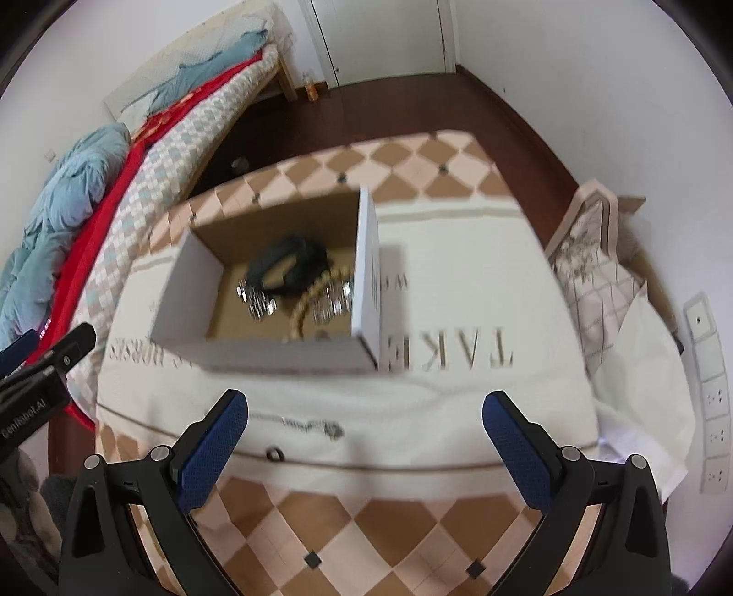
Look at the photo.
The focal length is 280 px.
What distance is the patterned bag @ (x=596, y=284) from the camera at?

42.4 centimeters.

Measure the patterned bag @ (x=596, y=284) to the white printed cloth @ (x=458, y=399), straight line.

47.9 centimeters.

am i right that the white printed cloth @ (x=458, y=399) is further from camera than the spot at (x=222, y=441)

Yes.

